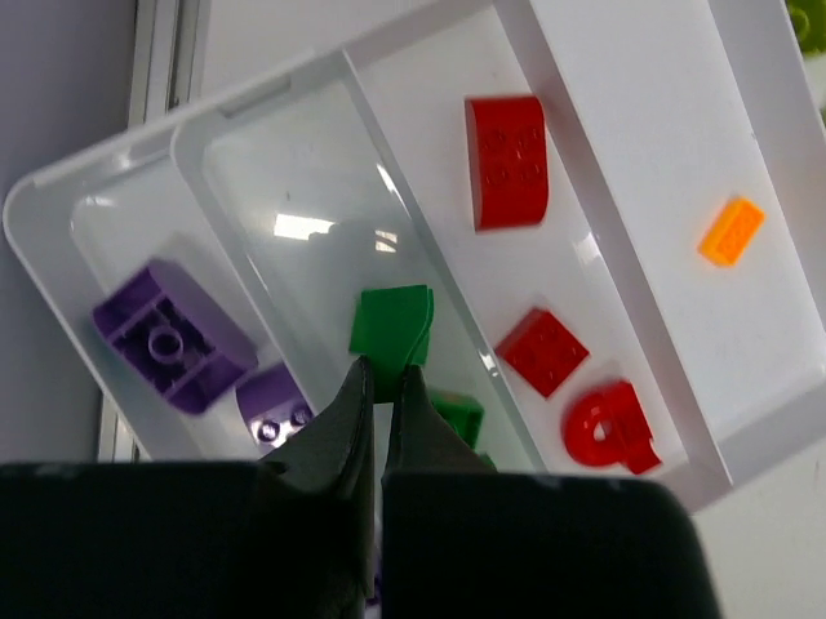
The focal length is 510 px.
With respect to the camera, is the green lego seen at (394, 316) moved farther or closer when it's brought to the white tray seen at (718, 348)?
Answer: farther
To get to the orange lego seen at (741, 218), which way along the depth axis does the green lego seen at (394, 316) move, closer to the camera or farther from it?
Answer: farther
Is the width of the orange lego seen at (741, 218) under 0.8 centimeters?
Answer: nope
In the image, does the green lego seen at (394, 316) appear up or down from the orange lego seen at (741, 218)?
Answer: down
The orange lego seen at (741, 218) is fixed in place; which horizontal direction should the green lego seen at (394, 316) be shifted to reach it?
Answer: right
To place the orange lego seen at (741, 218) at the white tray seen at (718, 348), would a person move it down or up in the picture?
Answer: down
